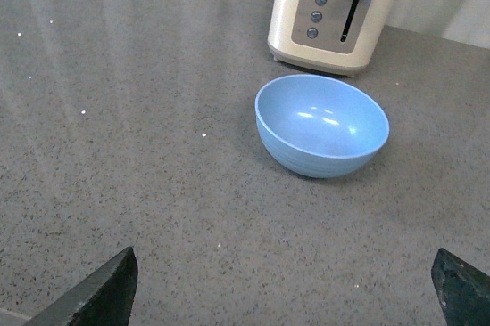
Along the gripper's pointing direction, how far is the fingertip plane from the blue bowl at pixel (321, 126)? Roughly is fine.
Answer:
30 cm
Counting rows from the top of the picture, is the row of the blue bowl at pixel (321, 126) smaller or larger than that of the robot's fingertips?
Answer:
smaller
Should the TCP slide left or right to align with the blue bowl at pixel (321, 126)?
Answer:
right
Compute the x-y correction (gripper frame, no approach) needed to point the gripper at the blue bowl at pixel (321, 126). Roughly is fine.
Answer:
right: 7 cm and down: 7 cm
